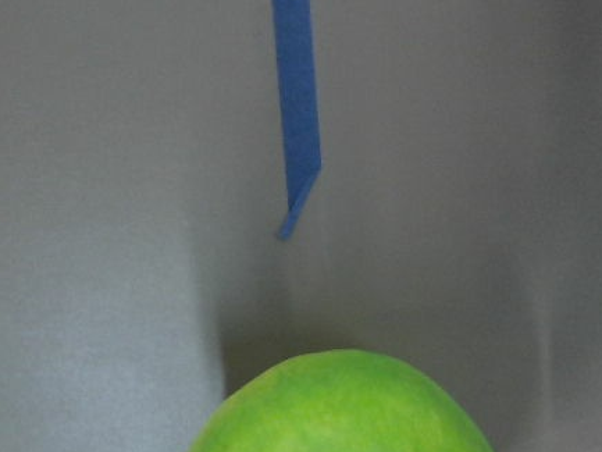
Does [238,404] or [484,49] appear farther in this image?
[484,49]

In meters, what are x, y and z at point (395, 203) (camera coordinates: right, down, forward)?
(0.025, -0.006, 0.175)

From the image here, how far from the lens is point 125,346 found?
0.179 metres

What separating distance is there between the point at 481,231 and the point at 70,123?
11.4 cm

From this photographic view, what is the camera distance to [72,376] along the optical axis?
0.589 ft

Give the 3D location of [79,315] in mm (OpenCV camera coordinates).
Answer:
(-62, 25, 178)

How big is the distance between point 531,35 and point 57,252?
13.9 centimetres

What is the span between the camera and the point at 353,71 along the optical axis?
0.566ft

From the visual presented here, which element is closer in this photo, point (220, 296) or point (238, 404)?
point (238, 404)

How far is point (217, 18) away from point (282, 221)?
0.055 metres

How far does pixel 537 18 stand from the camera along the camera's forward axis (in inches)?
6.75

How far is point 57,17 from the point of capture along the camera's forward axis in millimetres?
172

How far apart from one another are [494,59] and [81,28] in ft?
0.355

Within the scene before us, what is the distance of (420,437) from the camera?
13.9cm

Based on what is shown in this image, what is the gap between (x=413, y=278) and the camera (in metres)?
0.177

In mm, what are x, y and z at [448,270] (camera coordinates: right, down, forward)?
(40, 12, 176)

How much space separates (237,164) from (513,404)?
0.334ft

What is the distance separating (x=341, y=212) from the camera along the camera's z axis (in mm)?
175

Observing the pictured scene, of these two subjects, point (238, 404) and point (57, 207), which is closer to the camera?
point (238, 404)

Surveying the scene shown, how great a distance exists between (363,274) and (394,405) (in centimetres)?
4.4

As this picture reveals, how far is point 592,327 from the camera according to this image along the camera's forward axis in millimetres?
178
